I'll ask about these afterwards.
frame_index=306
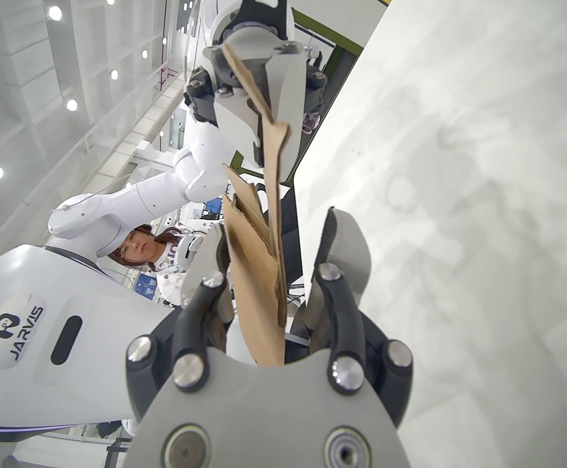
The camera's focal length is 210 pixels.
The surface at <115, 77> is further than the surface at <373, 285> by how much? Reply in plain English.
The surface at <115, 77> is farther by 4.115 m.
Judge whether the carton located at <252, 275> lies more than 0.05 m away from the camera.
yes
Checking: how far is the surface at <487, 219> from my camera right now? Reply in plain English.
I'd say 0.174 m.
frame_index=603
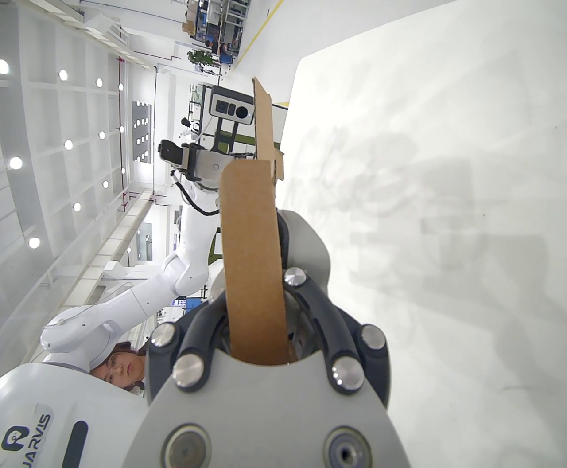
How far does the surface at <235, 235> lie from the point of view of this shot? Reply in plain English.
0.087 m from the camera.
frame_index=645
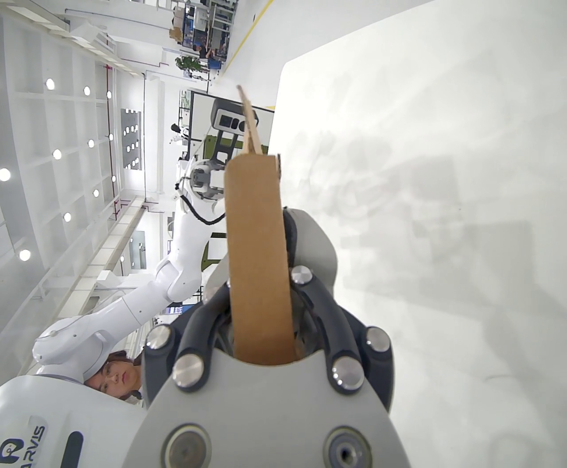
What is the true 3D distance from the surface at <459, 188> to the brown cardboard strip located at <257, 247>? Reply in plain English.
They're about 0.201 m apart.
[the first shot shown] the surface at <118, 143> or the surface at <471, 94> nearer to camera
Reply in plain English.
The surface at <471, 94> is the nearer one.
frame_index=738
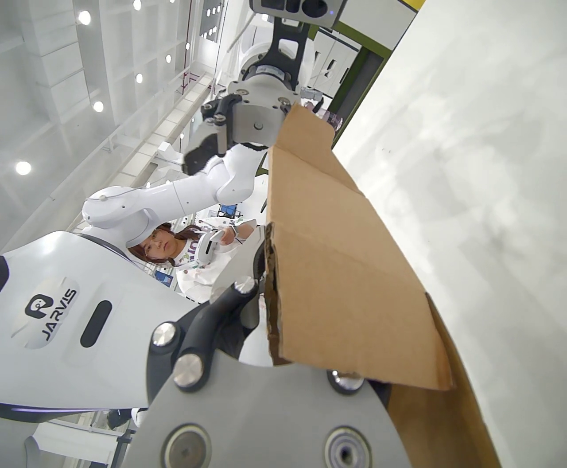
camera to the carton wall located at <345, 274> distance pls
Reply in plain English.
Somewhere near 0.072 m.
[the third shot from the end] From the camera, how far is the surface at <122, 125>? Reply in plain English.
The surface at <122, 125> sits about 5.749 m away.
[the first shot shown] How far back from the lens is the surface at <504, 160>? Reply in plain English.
Around 0.168 m.
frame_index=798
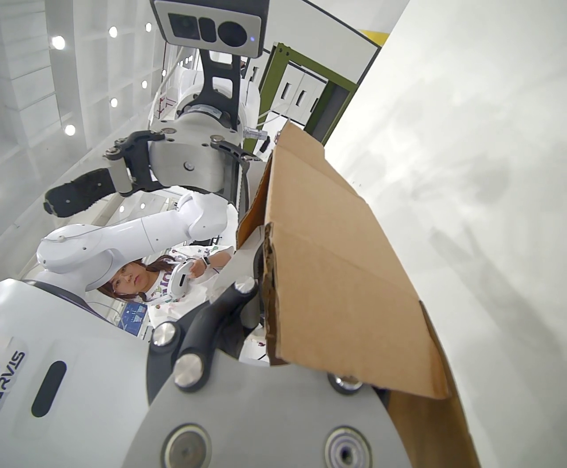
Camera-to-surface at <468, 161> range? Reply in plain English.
Somewhere near 0.211 m.
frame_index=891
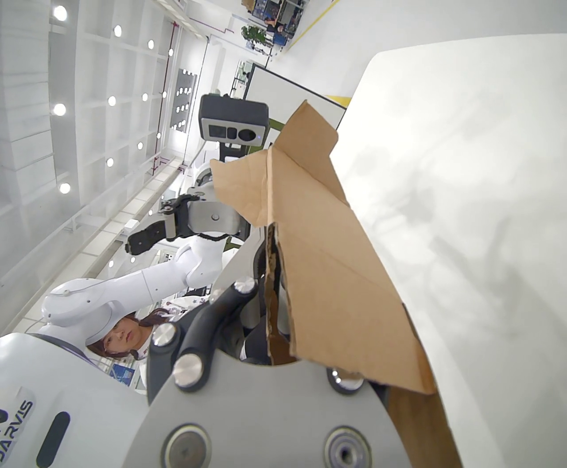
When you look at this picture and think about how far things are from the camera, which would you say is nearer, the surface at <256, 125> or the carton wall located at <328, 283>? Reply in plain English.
Closer: the carton wall located at <328, 283>
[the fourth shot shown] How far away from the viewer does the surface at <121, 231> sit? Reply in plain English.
About 0.459 m.
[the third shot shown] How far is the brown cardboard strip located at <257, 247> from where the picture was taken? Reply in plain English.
That's 0.086 m.
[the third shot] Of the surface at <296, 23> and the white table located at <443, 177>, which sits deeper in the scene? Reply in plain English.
That's the surface at <296, 23>.
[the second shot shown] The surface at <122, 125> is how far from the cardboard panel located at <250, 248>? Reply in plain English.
roughly 7.700 m
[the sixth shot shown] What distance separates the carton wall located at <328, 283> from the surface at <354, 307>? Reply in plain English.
Close to 0.012 m.
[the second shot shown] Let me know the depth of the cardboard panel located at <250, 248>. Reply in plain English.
About 0.086 m from the camera.
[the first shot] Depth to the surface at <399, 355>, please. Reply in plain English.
About 0.064 m from the camera.
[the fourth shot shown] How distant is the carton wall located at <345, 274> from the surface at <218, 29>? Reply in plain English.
Best guess: 7.501 m.
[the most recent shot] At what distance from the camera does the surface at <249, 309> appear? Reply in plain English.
Around 0.081 m.
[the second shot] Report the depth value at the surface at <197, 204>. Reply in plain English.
I'd estimate 0.369 m.
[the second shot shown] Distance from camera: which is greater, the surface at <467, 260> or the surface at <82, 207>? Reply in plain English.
The surface at <82, 207> lies farther out.
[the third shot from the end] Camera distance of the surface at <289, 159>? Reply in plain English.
0.119 m from the camera.
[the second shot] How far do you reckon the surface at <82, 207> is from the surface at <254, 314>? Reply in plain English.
Somewhere around 6.807 m.
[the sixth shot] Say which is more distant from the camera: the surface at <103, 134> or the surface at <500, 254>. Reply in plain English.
Farther: the surface at <103, 134>
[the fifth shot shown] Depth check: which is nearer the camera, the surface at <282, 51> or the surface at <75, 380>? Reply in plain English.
The surface at <75, 380> is nearer the lens.
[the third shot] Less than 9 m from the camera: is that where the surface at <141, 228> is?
yes
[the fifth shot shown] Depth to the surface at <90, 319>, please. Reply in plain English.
I'd say 0.335 m.
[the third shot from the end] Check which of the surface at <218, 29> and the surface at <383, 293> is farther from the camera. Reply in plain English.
The surface at <218, 29>, it's more distant.
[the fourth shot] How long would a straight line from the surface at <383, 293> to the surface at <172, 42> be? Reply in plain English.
It comes to 7.393 m.
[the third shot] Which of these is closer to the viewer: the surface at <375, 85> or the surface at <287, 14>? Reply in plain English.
It looks like the surface at <375, 85> is nearer.
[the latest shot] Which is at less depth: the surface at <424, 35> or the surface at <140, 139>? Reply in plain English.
That would be the surface at <424, 35>.
